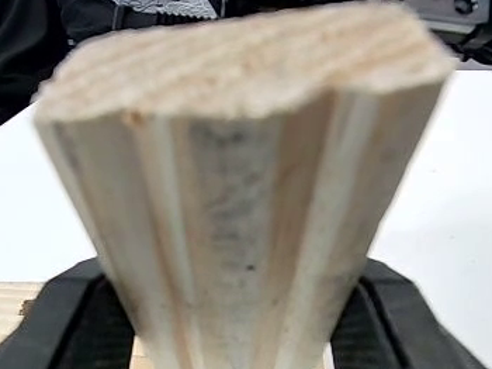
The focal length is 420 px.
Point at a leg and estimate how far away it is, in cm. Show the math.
Position in the image: (243, 230)
Opposite edges: (34, 111), (364, 263)
Apparent size = sqrt((364 - 34)^2 + (263 - 111)^2) = 363 px
True size ≈ 5.5 cm
Depth = focal length * true size / apparent size = 420 * 5.5 / 363 = 6.4 cm
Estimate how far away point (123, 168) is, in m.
0.056
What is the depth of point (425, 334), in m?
0.063
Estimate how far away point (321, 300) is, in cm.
7.4
